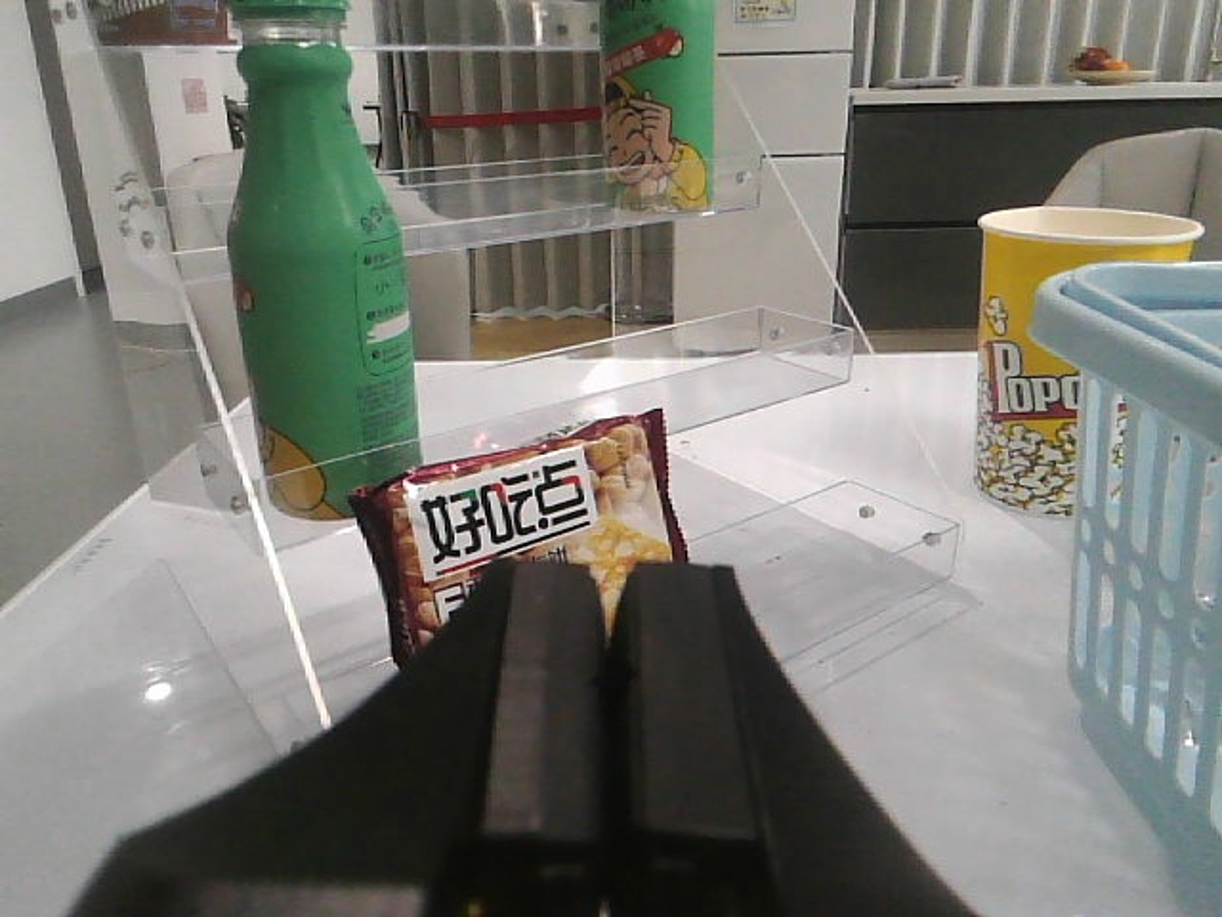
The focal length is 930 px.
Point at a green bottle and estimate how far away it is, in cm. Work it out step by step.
Position in the image: (327, 287)
Edges: (229, 267), (401, 243)
Size in pixels = √((401 − 229)² + (267 − 243)²) = 174 px
True size ≈ 6.5 cm
Distance from the camera = focal length × true size / size in pixels = 930 × 6.5 / 174 = 34.7 cm
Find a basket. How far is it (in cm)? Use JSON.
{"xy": [1146, 480], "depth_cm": 32.8}
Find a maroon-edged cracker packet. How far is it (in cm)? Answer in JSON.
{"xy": [526, 526], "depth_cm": 37.2}
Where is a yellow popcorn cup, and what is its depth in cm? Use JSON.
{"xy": [1060, 352], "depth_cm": 33.6}
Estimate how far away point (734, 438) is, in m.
0.736
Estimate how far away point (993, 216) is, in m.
0.600
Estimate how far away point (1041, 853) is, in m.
0.340
